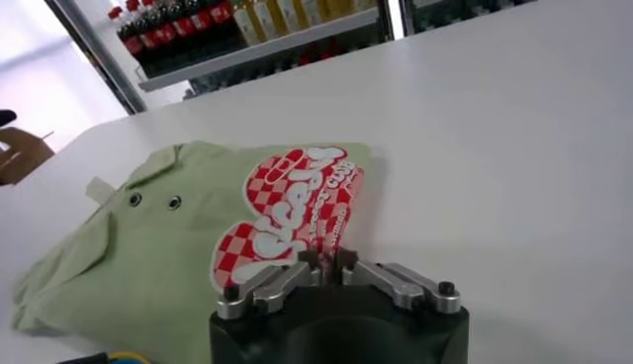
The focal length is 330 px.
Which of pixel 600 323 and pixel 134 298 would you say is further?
pixel 134 298

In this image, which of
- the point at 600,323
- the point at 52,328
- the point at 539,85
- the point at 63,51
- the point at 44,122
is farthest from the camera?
the point at 44,122

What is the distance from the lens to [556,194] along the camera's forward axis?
0.212 metres

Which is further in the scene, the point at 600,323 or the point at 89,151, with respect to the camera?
the point at 89,151

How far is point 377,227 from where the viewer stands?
0.796ft

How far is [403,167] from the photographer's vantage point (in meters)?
0.281

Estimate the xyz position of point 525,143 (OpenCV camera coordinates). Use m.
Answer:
(0.160, -0.033, 0.255)

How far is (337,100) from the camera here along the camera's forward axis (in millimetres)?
415

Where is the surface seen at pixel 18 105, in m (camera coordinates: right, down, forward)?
(-2.087, -0.556, 2.248)

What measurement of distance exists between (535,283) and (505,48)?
30.6 centimetres

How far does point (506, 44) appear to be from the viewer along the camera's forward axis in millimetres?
382

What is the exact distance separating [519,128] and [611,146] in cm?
6.1

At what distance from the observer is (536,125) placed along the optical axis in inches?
10.50

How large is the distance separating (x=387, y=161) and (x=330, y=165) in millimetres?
59

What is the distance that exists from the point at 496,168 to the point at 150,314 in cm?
26.9

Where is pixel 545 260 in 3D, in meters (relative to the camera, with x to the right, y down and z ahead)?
(0.126, 0.042, 0.183)

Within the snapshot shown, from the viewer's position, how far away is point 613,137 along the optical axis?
0.231 metres

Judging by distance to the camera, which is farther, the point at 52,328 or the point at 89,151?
the point at 89,151

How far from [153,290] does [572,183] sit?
298 millimetres

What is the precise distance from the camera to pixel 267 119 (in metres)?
0.441

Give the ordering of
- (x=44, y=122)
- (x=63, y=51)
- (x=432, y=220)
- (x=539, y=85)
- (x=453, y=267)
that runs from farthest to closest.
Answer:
(x=44, y=122)
(x=63, y=51)
(x=539, y=85)
(x=432, y=220)
(x=453, y=267)

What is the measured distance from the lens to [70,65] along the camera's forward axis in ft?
6.547

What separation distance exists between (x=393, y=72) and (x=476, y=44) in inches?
4.21
